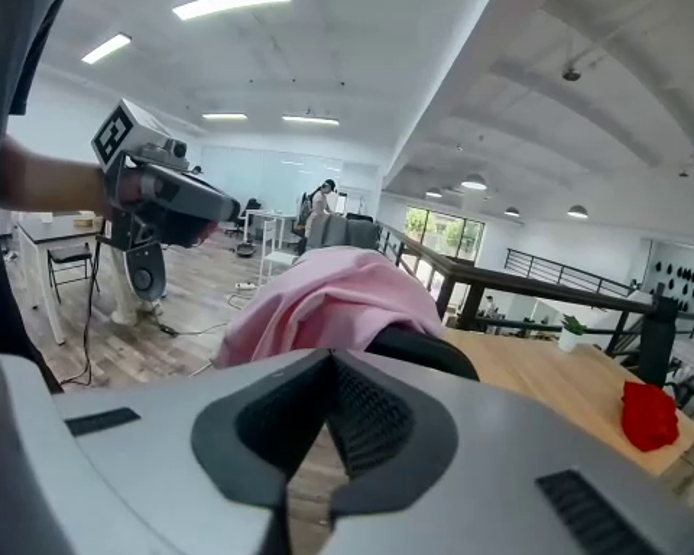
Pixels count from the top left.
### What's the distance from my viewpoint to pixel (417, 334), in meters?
Somewhere near 0.17 meters.

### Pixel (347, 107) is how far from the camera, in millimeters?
It's about 4202 millimeters away.

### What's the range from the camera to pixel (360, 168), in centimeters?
495 centimeters from the camera.

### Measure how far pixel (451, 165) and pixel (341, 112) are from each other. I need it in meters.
Roughly 3.25 meters in a straight line.

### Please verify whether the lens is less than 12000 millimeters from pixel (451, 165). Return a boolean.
True

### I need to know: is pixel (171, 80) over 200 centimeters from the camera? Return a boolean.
True

